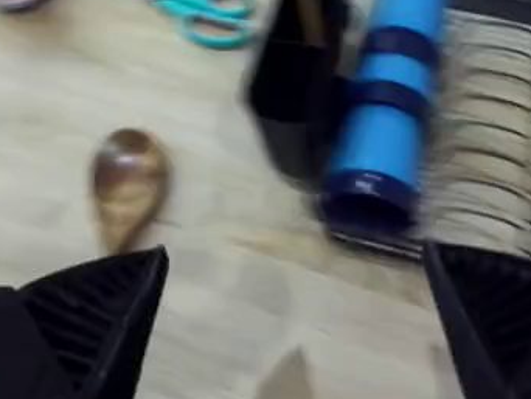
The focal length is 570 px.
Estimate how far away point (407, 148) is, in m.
0.439
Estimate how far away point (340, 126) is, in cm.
47.7
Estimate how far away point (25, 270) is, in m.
0.500
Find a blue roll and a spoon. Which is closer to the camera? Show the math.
Blue roll: pixel (368, 197), depth ≈ 44.1 cm
Spoon: pixel (131, 171), depth ≈ 51.6 cm
Comparison: 44.1 < 51.6
Closer to the camera: blue roll
